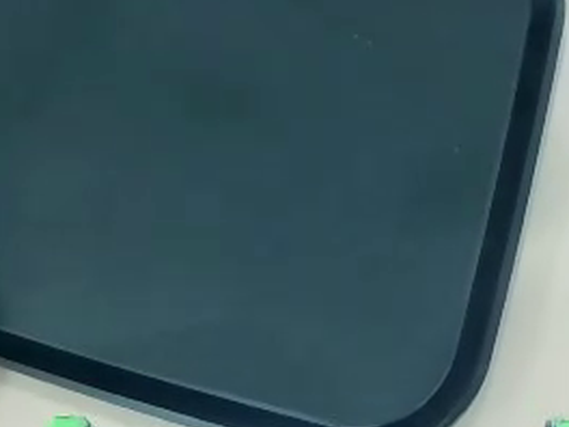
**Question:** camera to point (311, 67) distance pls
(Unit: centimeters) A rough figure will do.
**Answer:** 35 centimeters

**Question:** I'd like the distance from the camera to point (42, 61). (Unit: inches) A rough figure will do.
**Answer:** 14 inches

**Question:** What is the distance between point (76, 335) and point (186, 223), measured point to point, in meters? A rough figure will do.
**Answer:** 0.07 meters

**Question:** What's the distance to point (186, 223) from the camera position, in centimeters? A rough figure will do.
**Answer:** 35 centimeters

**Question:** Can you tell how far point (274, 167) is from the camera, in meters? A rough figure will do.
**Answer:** 0.35 meters

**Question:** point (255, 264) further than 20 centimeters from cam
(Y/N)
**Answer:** Y

